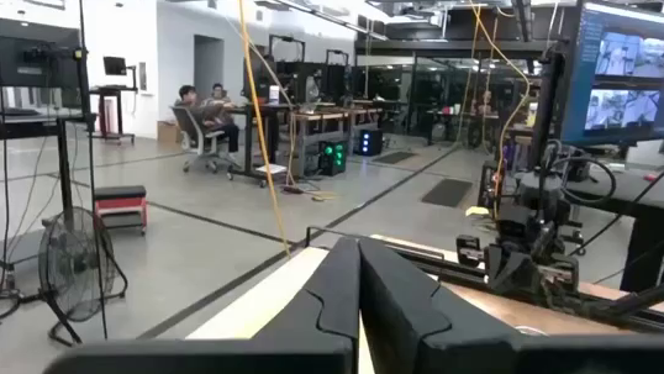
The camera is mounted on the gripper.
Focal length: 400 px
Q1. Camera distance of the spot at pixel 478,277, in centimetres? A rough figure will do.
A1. The depth is 81 centimetres.

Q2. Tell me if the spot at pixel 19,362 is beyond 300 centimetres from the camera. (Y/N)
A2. N.

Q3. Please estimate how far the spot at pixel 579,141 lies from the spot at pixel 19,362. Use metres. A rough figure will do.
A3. Close to 2.26 metres.

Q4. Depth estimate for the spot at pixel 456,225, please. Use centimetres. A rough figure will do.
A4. Around 360 centimetres.

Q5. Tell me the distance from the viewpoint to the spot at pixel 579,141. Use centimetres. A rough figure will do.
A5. It's 119 centimetres away.

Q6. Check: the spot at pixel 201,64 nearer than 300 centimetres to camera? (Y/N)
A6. N.

